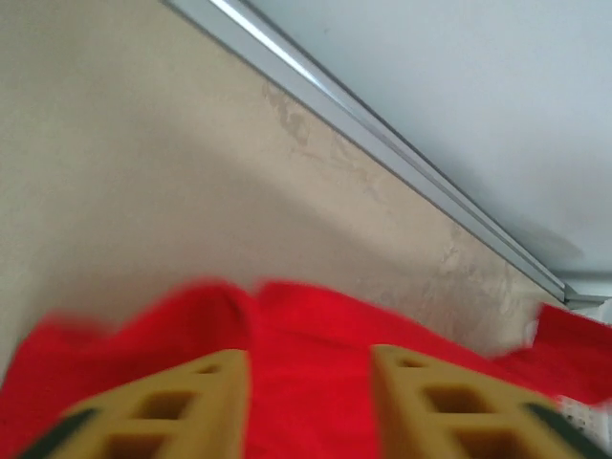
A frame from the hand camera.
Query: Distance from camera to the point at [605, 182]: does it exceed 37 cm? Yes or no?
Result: Yes.
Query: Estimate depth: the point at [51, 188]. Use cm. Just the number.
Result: 18.4
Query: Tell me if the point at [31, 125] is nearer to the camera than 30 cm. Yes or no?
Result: Yes.
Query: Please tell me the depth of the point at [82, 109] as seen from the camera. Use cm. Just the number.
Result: 19.6
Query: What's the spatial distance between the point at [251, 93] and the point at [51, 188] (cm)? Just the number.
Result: 14.6
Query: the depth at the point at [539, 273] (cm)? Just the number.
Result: 68.9
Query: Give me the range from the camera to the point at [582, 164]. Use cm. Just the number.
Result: 45.3
